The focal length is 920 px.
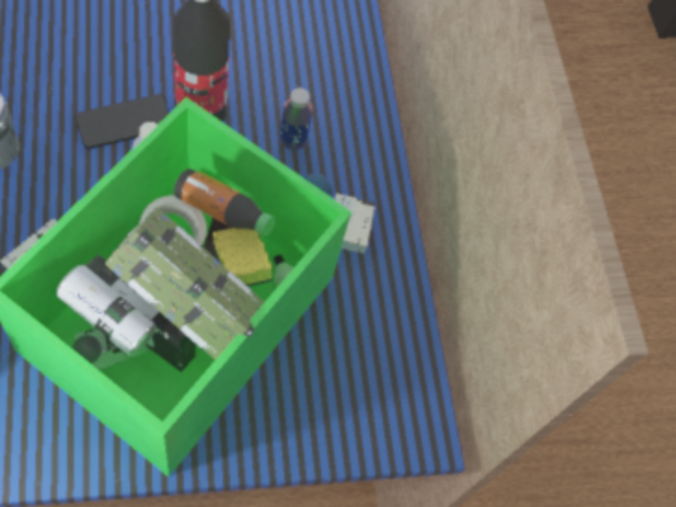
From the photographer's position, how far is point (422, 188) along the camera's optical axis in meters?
1.62

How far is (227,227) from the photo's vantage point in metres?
1.37

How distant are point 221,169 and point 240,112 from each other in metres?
0.22

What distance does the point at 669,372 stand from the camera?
7.912 ft

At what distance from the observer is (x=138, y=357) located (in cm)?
137.3

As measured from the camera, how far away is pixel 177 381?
1365 mm

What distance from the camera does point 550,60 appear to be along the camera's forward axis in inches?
42.42

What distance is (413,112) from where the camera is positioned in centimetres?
165.6

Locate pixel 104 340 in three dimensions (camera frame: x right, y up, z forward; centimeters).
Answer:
(-33.9, -12.7, 132.2)

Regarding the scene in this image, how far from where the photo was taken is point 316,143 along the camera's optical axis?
5.209ft

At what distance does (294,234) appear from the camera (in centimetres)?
142.0

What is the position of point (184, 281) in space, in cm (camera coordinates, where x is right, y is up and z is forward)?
(-19.4, -3.5, 115.7)

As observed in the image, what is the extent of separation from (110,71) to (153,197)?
31.5cm

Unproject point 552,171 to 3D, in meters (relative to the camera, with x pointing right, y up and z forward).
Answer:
(0.245, 0.094, 1.074)
